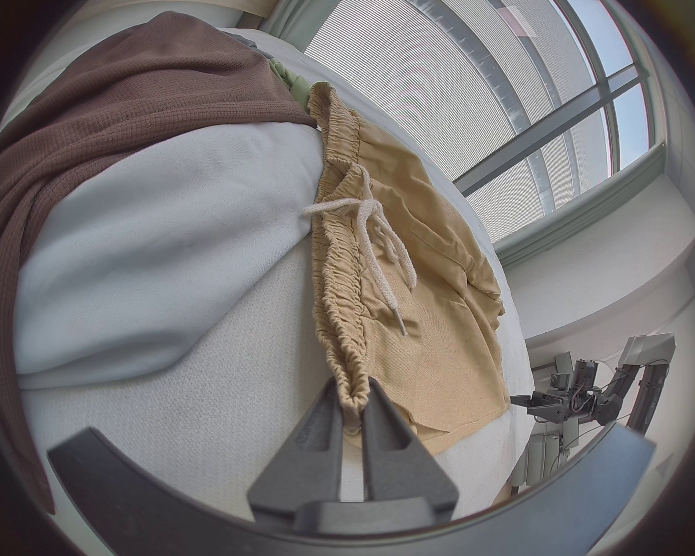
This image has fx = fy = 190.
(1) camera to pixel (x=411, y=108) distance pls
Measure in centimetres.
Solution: 86.7 cm
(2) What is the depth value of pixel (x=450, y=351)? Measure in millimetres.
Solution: 196 mm
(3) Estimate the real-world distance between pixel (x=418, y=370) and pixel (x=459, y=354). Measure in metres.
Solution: 0.101 m
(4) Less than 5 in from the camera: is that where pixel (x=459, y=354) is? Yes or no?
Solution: no
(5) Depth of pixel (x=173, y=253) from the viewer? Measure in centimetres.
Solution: 6.3 cm
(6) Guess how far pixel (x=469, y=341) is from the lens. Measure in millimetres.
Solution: 223 mm
